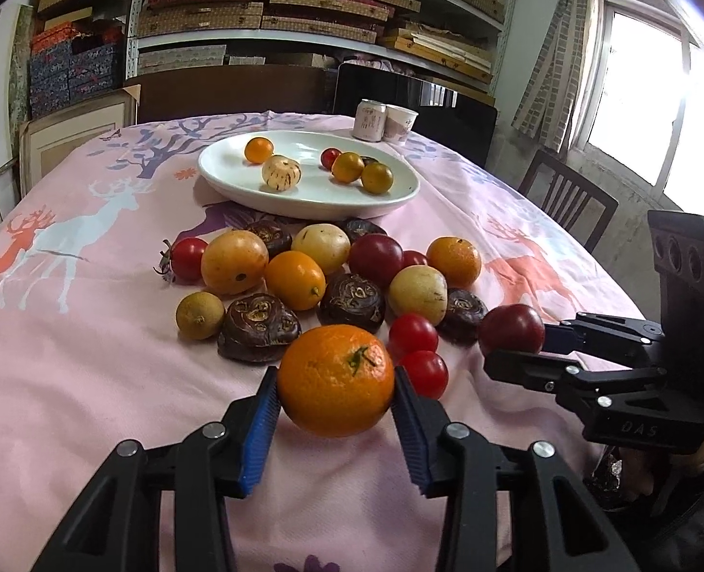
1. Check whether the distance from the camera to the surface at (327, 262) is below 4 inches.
no
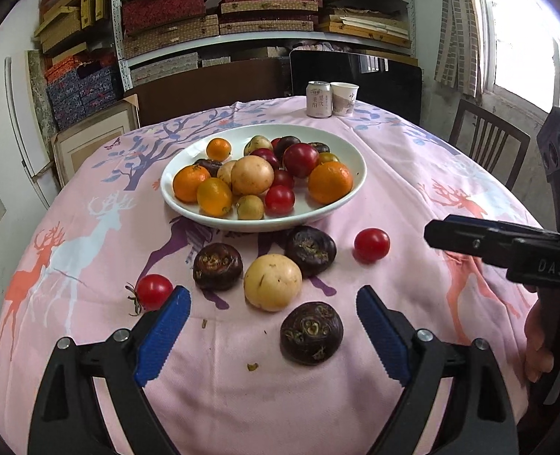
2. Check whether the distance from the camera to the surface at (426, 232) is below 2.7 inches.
no
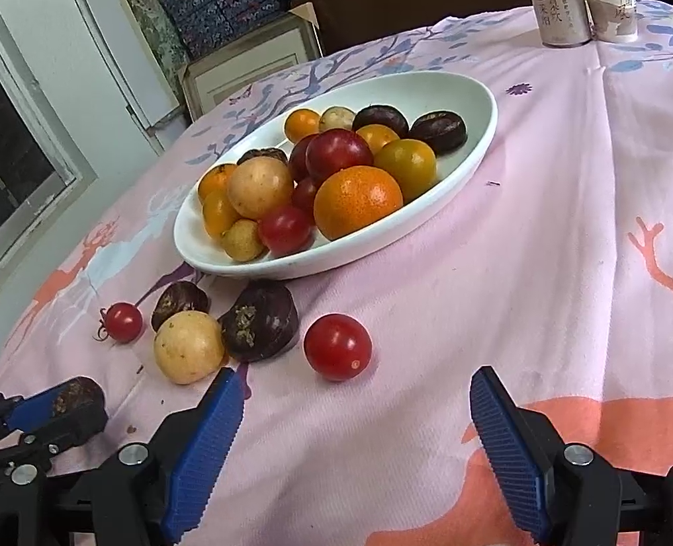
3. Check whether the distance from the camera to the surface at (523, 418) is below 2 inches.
no
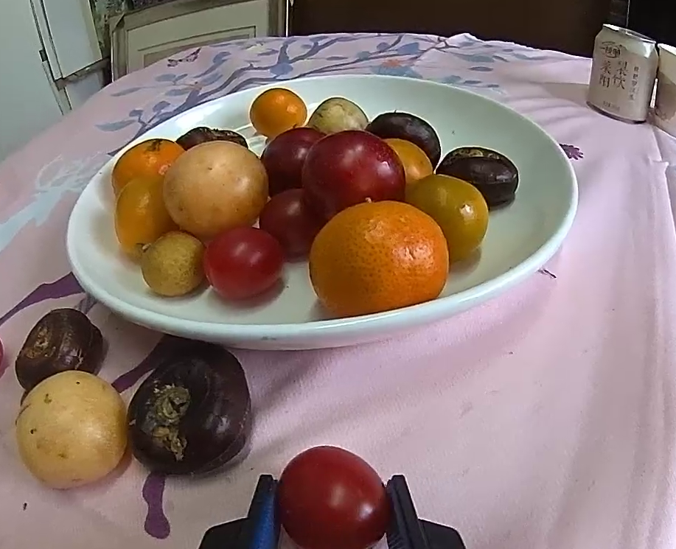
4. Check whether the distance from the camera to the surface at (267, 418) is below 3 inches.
no
